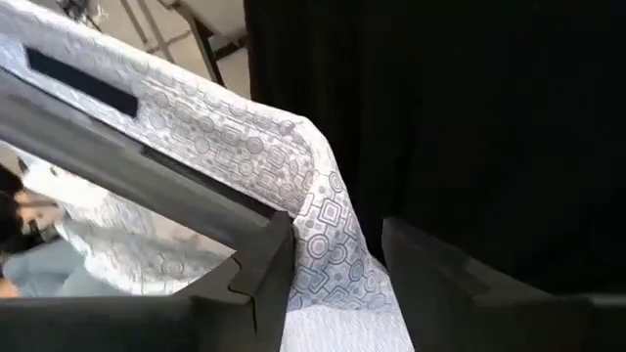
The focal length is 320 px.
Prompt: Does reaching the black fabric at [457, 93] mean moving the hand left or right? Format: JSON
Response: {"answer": "right"}

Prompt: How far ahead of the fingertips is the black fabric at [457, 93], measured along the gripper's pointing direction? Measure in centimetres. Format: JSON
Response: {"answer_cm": 17.4}

